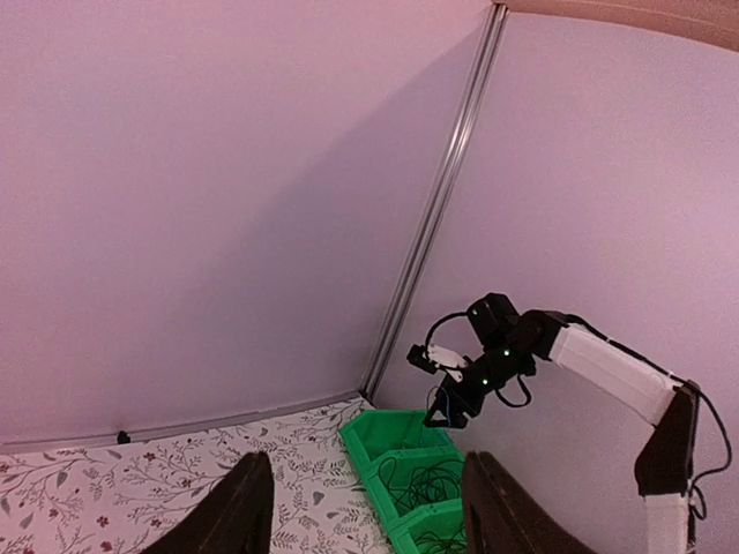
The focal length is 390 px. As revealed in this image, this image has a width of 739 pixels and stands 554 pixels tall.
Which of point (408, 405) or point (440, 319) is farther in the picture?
point (408, 405)

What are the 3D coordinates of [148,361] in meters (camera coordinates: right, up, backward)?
(-0.333, -0.137, -0.529)

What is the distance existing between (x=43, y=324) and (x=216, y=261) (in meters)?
0.271

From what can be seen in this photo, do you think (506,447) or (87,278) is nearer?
(87,278)

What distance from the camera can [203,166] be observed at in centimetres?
47.6

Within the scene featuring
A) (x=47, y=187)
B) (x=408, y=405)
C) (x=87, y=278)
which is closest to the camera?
(x=47, y=187)

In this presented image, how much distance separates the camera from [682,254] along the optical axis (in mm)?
486

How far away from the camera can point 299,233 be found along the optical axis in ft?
2.054

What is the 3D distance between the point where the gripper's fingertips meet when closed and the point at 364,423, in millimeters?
661

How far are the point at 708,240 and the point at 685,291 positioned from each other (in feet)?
0.296

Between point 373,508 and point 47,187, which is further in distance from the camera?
point 373,508

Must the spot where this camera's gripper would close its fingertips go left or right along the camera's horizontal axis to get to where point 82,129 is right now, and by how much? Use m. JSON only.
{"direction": "left", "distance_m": 0.326}

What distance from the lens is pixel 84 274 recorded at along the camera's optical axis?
0.418 meters

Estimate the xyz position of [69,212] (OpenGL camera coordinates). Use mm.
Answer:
(-357, 71, -378)

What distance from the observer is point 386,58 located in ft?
1.926

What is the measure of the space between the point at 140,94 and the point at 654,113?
770 millimetres

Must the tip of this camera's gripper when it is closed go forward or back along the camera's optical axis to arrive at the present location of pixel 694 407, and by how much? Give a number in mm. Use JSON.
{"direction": "forward", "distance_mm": 214}

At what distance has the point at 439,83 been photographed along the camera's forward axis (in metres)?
0.687

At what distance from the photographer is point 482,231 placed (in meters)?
0.750

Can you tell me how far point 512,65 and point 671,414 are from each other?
0.691m

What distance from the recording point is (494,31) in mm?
702

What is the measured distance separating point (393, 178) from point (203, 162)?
35.7 cm

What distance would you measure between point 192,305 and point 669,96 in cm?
85.1

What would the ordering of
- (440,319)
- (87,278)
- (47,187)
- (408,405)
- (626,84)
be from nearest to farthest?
(47,187), (87,278), (626,84), (440,319), (408,405)

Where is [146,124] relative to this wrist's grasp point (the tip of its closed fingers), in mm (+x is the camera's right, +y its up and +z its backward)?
(-266, 230, -308)

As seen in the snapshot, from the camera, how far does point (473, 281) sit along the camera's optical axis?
2.497 ft

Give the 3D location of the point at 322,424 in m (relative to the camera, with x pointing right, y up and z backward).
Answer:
(-0.087, -0.302, -0.740)
